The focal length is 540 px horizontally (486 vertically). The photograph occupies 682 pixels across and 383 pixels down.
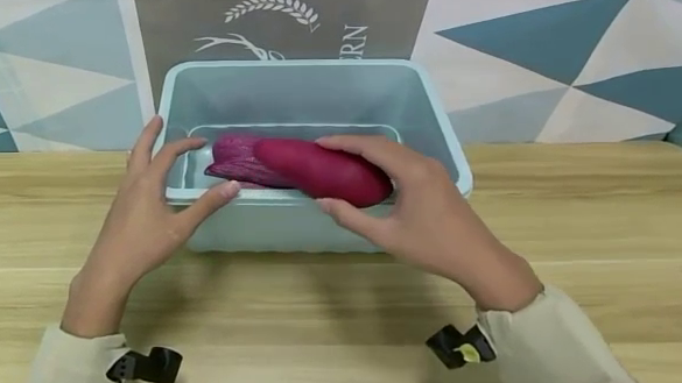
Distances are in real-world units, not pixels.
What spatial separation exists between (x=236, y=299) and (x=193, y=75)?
0.884 ft

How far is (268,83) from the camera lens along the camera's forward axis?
0.617 metres

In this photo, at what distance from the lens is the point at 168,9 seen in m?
0.518

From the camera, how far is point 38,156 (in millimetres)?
645

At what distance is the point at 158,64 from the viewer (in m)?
0.577

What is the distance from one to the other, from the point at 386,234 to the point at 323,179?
6.7 centimetres

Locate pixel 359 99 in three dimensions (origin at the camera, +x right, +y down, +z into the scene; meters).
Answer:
(0.023, -0.121, 0.648)

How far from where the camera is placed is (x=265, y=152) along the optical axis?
44.2 centimetres

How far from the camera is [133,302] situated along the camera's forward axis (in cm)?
54.1

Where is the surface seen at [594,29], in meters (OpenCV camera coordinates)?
(0.258, -0.188, 0.597)

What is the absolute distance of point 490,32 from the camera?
1.951 feet

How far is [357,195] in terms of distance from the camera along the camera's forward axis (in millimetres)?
439

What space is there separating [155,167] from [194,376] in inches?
8.26

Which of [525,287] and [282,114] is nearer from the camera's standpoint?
[525,287]

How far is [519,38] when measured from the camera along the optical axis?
602 millimetres

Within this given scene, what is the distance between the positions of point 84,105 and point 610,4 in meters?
0.581

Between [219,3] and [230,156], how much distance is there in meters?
0.189

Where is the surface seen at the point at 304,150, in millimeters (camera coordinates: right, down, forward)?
(-29, -36, 442)

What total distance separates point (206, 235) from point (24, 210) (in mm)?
223
